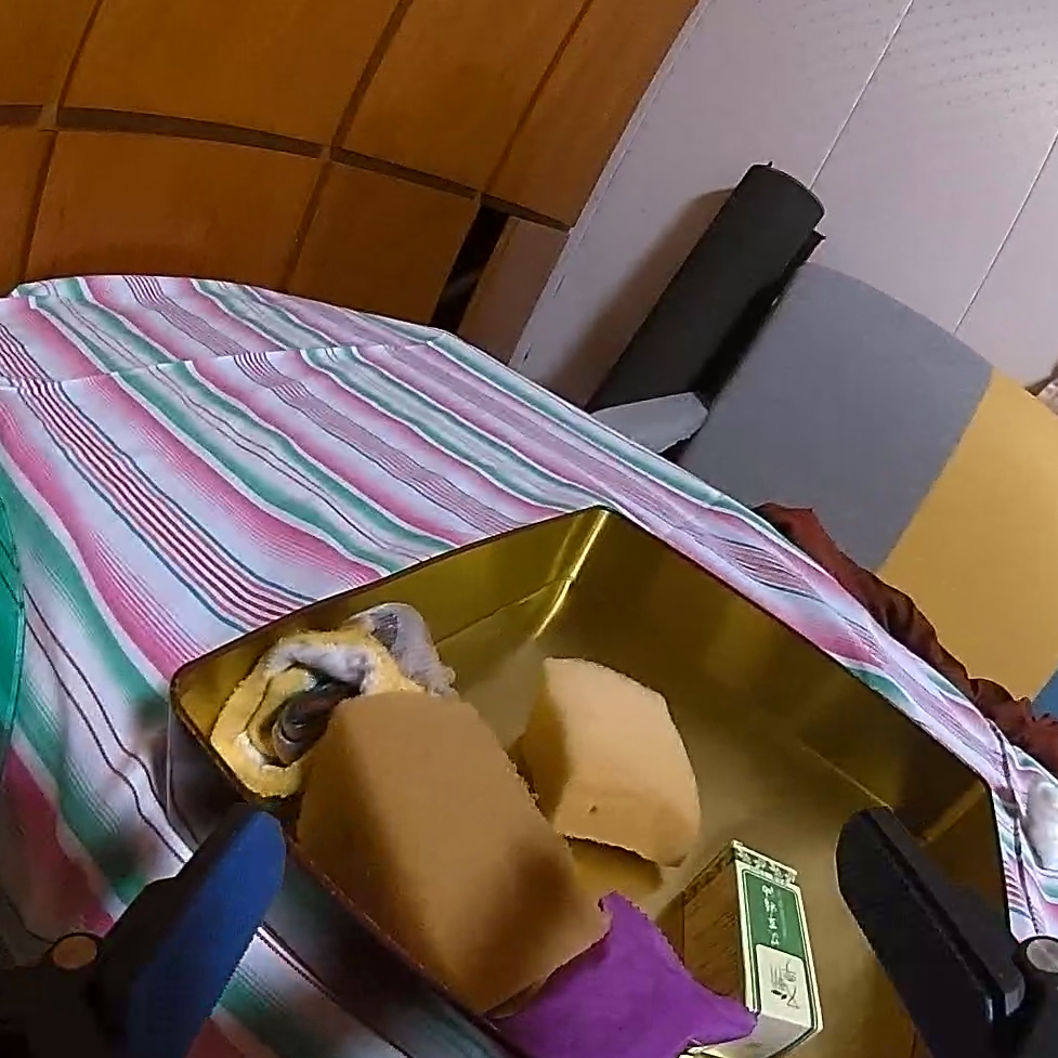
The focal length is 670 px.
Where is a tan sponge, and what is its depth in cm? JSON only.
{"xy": [602, 747], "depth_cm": 22.2}
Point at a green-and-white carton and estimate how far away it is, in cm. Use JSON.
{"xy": [740, 934], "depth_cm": 18.1}
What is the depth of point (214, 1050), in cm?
12.7
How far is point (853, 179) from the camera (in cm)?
102.5
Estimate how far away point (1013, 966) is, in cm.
6.0
